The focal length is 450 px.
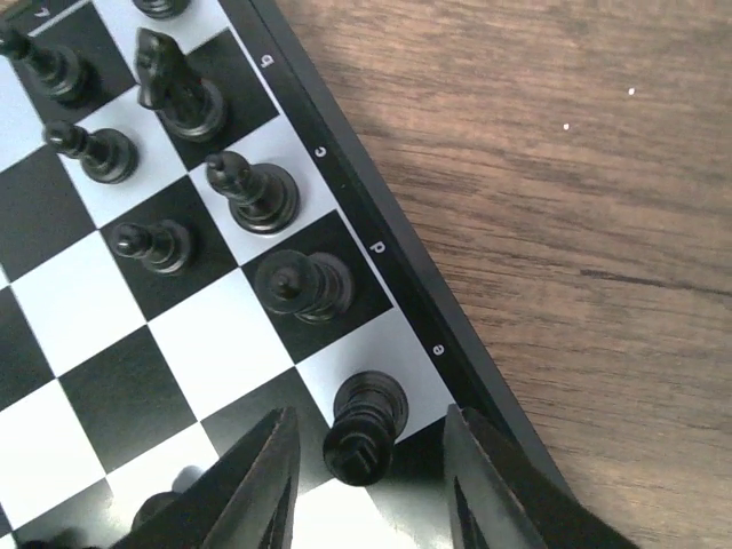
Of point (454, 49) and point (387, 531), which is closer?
point (387, 531)

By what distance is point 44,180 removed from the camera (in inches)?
5.20

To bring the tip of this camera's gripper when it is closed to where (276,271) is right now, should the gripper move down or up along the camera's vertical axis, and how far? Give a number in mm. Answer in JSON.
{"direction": "up", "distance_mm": 35}

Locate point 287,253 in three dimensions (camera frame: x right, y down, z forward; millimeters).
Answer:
(-15, -4, 86)

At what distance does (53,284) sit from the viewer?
5.12 inches

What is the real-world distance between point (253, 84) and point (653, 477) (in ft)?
0.534

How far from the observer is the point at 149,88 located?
104 mm

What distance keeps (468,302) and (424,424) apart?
0.128ft

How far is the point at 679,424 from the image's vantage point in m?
0.129

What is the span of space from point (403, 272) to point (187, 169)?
0.069 metres

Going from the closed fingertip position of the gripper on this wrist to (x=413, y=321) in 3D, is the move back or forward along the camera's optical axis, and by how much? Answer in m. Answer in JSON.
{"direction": "forward", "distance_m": 0.025}

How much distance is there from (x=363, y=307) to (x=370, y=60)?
80 mm

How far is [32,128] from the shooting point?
0.438 feet

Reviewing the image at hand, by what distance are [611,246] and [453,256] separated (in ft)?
0.154

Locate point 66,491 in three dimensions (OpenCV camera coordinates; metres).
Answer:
(-0.085, 0.062, 0.126)

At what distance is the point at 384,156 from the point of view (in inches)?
5.53

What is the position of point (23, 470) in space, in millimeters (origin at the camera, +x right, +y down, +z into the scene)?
(-98, 57, 127)

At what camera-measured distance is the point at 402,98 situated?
0.462 feet

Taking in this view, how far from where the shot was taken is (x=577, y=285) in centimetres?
13.3

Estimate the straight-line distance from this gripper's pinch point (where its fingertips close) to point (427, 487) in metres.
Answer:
0.035

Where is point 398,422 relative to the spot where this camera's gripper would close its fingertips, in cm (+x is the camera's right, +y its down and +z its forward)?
(0.7, 0.4, 2.0)

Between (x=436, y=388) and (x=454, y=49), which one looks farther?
(x=454, y=49)

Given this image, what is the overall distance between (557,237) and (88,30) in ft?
0.509

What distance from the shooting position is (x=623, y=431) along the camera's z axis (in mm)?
130
